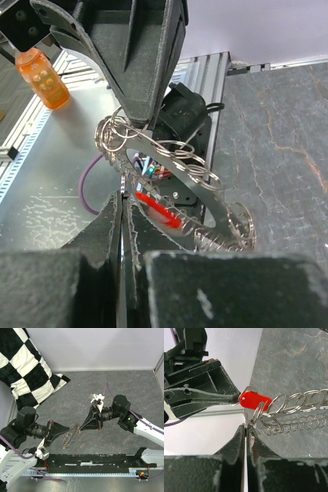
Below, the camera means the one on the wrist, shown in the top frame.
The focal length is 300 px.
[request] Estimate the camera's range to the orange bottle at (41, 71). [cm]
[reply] 70.6 centimeters
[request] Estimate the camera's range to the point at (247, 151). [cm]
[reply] 52.9 centimeters
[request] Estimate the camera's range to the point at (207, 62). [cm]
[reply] 71.1 centimeters
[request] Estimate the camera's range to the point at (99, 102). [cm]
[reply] 75.3 centimeters
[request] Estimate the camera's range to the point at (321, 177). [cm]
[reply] 46.3 centimeters
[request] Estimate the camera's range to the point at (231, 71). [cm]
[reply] 68.8 centimeters
